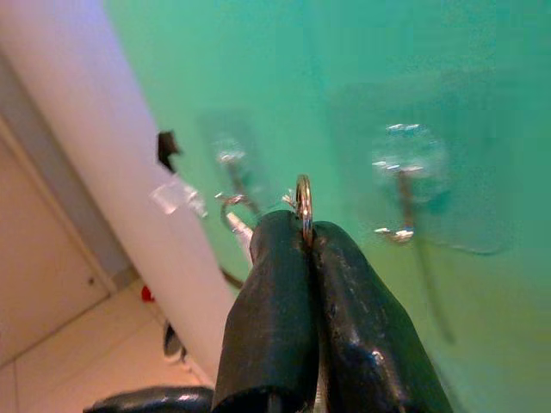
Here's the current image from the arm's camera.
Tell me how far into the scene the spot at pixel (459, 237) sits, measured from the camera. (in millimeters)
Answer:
112
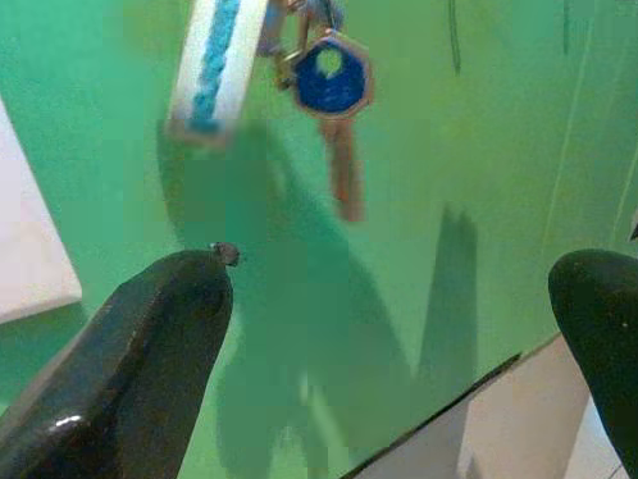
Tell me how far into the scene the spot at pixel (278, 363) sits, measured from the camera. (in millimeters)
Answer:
214
